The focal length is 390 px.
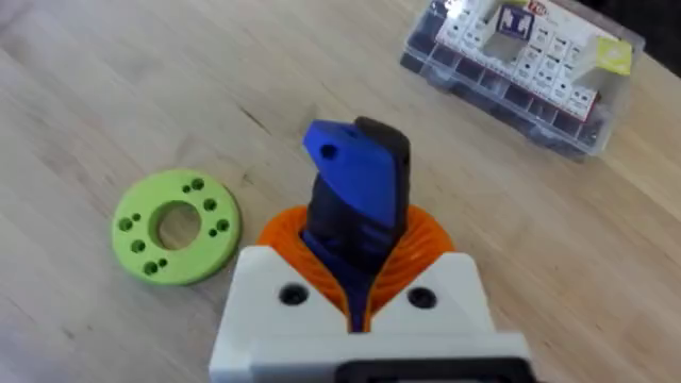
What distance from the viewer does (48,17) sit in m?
0.337

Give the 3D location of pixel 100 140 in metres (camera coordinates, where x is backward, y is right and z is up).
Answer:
(-0.316, -0.199, 0.037)

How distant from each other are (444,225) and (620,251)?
0.168 meters

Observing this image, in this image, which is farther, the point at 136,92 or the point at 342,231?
the point at 136,92

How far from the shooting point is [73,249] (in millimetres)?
295

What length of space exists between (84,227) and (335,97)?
0.747ft

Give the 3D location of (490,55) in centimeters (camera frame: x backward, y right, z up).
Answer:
(-33.4, 12.4, 11.2)

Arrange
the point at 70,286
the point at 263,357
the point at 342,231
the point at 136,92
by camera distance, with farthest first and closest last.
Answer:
the point at 136,92 > the point at 70,286 > the point at 342,231 > the point at 263,357

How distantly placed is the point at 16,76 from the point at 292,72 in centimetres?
22.6

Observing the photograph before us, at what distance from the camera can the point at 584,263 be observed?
347 millimetres

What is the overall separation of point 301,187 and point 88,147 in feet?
0.571

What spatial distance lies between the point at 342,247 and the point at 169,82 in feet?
0.854

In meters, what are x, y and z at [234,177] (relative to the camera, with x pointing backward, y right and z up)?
(-0.323, -0.092, 0.007)

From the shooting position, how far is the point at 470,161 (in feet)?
1.157

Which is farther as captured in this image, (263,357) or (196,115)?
(196,115)

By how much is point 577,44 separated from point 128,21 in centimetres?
40.1

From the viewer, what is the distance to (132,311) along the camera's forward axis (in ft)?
0.957

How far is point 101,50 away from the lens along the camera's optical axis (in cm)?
33.5

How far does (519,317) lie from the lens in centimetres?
32.9

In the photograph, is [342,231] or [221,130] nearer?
[342,231]

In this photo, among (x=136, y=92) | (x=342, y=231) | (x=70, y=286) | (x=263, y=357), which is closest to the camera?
(x=263, y=357)

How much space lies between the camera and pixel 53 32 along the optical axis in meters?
0.334

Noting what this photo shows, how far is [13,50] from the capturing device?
1.067 feet
